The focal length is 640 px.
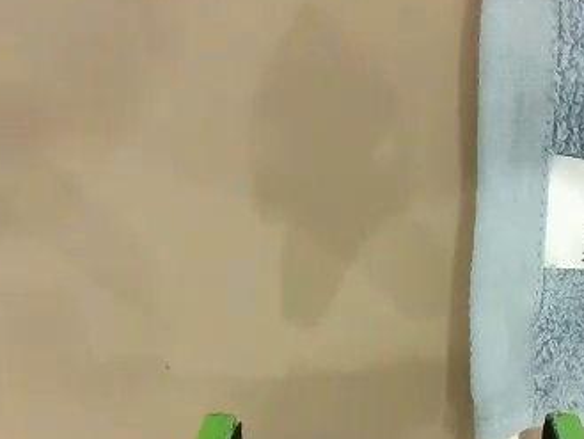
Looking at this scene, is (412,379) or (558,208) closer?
(558,208)

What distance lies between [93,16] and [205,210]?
0.192 feet

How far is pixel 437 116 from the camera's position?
5.98 inches

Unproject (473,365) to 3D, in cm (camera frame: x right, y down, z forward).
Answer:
(4.9, 4.0, 16.9)

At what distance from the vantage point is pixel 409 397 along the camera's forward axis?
0.18m

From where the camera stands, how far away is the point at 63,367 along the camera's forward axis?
7.47 inches

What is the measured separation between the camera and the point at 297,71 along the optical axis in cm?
15.3

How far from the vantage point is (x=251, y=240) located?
6.63 inches

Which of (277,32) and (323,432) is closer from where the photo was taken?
(277,32)

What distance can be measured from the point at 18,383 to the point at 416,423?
0.13 m

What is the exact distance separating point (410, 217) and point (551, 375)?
0.201 ft

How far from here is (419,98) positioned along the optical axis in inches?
5.95

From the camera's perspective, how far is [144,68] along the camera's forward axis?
0.16 meters

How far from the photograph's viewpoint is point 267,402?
0.18m

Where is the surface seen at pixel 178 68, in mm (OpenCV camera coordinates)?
(-29, -38, 157)

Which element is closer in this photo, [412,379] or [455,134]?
[455,134]

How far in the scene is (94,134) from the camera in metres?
0.17

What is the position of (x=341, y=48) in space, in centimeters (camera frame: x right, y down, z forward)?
(1.1, -4.1, 15.0)

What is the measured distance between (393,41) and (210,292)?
81 mm
